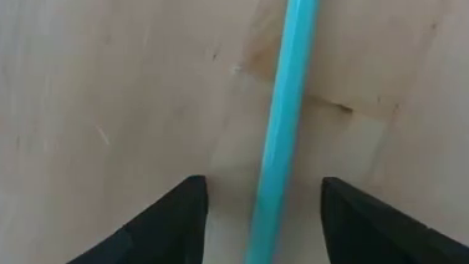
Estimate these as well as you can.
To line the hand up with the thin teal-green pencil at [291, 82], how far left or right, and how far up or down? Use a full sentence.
To center the thin teal-green pencil at [291, 82] on the tool axis, the gripper moves 0.5 cm to the right and 3.2 cm up.
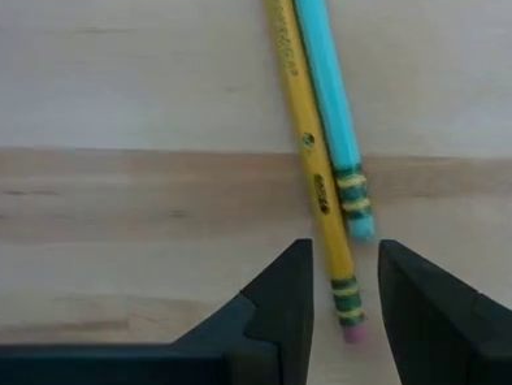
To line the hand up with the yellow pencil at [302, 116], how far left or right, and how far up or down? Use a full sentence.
To center the yellow pencil at [302, 116] on the tool axis, the gripper moves 1.2 cm to the left and 3.4 cm up.
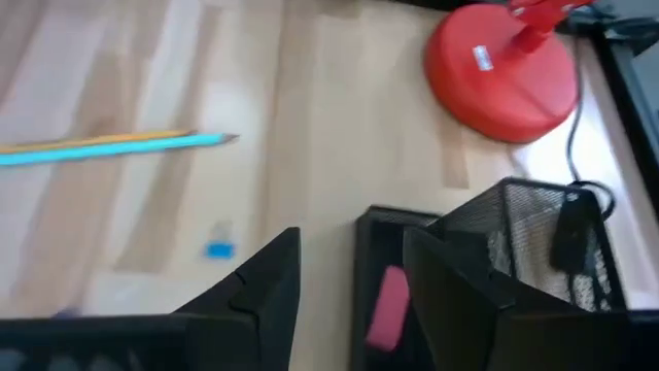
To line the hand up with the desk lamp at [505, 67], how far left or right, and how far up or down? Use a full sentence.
To center the desk lamp at [505, 67] on the tool axis, the gripper moves 14.5 cm to the right and 4.9 cm up.
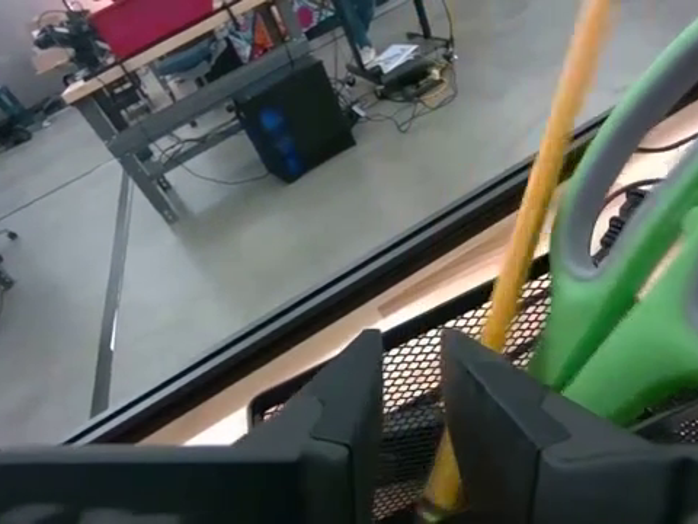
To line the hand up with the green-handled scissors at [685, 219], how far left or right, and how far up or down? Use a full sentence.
To center the green-handled scissors at [685, 219] on the tool axis, the gripper moves 5.2 cm to the right and 3.3 cm up.
